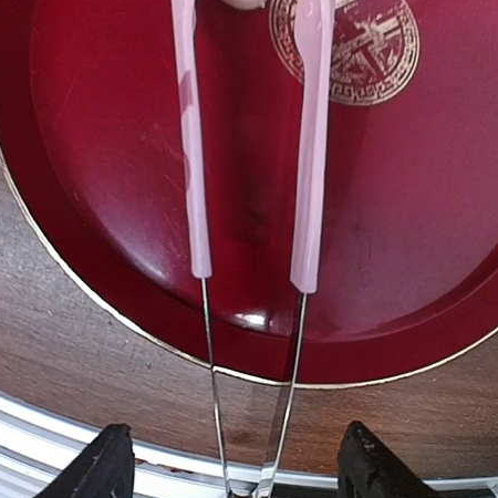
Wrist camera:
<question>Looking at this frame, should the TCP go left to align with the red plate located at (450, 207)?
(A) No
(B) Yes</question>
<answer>A</answer>
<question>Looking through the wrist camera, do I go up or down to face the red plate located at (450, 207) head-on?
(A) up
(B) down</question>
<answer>A</answer>
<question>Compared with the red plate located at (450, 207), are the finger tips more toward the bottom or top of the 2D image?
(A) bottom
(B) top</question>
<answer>A</answer>
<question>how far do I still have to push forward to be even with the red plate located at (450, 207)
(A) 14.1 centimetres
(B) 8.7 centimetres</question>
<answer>B</answer>
